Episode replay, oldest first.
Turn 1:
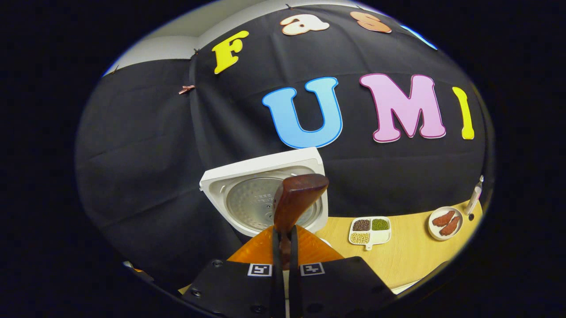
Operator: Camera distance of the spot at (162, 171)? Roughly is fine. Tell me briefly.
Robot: I'd say 67 cm.
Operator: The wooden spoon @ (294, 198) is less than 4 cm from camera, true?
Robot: No
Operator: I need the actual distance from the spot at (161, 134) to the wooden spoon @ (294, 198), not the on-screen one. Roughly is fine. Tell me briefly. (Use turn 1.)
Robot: About 96 cm, straight-line.
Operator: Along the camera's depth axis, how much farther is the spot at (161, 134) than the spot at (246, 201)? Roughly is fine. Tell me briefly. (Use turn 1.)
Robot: Something like 36 cm.
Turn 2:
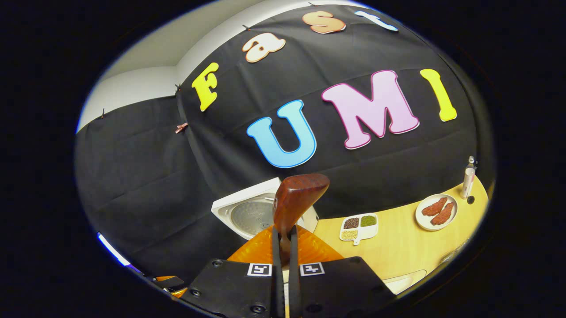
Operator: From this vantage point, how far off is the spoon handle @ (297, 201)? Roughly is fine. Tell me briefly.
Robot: The spoon handle @ (297, 201) sits about 9 cm away.
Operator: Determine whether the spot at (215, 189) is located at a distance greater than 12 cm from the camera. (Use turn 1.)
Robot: Yes
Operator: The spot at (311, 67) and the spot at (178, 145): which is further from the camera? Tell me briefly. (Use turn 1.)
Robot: My answer is the spot at (178, 145).
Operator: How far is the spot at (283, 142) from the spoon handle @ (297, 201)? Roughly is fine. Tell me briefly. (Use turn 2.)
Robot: I get 61 cm.
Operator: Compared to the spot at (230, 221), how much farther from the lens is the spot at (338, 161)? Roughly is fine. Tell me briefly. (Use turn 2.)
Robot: About 24 cm further away.
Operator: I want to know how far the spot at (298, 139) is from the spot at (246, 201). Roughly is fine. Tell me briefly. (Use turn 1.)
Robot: About 40 cm.
